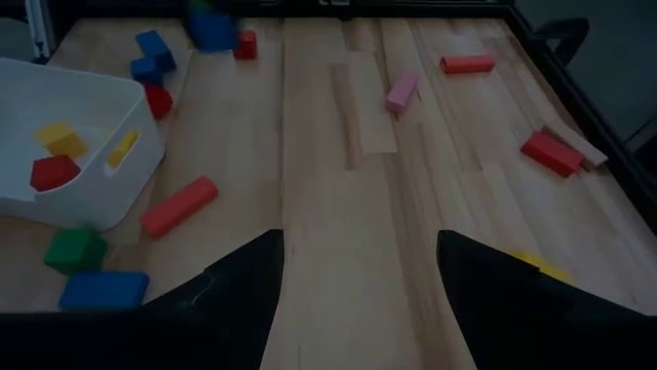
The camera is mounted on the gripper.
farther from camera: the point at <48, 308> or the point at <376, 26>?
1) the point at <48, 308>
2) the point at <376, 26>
2) the point at <376, 26>
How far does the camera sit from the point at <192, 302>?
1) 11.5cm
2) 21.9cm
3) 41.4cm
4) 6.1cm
4) 6.1cm
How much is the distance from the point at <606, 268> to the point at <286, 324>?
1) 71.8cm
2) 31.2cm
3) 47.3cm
2) 31.2cm
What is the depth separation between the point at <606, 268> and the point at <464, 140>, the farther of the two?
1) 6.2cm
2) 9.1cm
2) 9.1cm
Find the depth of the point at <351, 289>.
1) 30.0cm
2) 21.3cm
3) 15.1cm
1) 30.0cm
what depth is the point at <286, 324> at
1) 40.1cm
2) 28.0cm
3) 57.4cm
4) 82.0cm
2) 28.0cm
